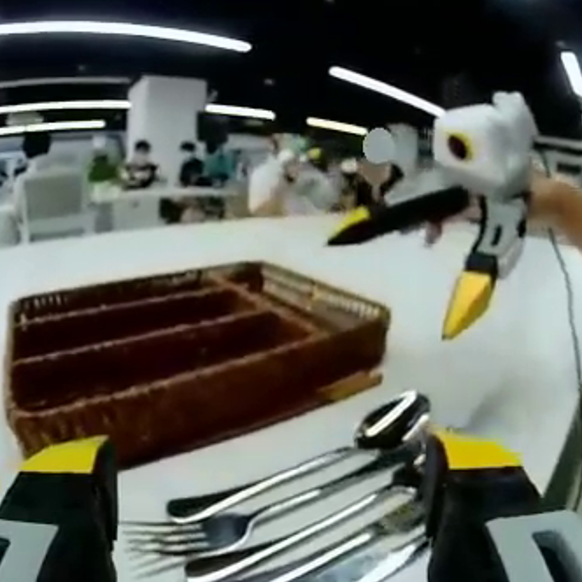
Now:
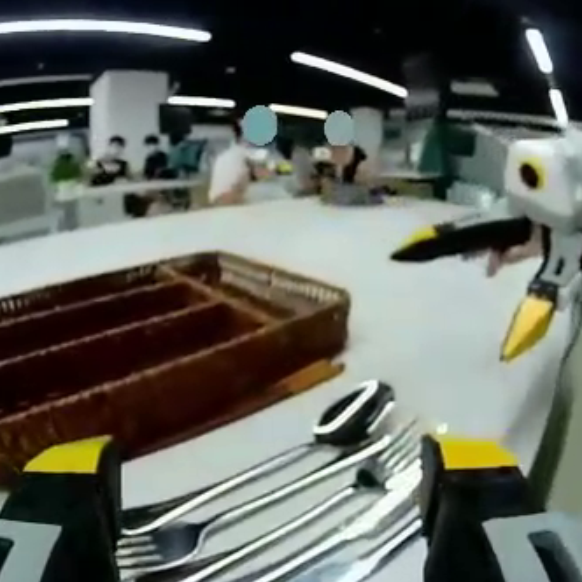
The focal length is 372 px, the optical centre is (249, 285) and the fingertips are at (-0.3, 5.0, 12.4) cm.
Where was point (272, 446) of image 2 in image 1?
[316, 447]
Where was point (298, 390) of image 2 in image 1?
[338, 397]
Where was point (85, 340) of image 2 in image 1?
[137, 339]
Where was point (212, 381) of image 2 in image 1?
[260, 384]
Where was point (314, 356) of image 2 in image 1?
[355, 367]
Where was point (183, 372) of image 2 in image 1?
[233, 374]
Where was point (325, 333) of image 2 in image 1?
[365, 346]
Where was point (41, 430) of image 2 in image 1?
[97, 420]
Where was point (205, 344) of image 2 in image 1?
[253, 349]
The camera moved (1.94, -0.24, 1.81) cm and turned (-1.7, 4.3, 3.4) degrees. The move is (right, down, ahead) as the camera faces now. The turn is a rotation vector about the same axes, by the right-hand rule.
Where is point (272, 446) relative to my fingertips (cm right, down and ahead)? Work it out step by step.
Same point in image 1: (316, 447)
Lens distortion: too large to triangulate
Estimated depth ≈ 23.0 cm
Right of the camera ≈ 1.5 cm
Down from the camera ≈ 10.7 cm
From the fingertips = (right, down, depth) - fingertips = (1.5, 10.7, 23.0) - (-0.3, 5.0, 12.4) = (1.8, 5.7, 10.6) cm
Between the fingers? no
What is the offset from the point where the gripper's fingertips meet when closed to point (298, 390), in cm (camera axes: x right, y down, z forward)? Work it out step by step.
Same point in image 1: (338, 397)
Lens distortion: too large to triangulate
Estimated depth ≈ 28.7 cm
Right of the camera ≈ 3.9 cm
Down from the camera ≈ 8.4 cm
From the fingertips = (right, down, depth) - fingertips = (3.9, 8.4, 28.7) - (-0.3, 5.0, 12.4) = (4.2, 3.4, 16.3) cm
Between the fingers? no
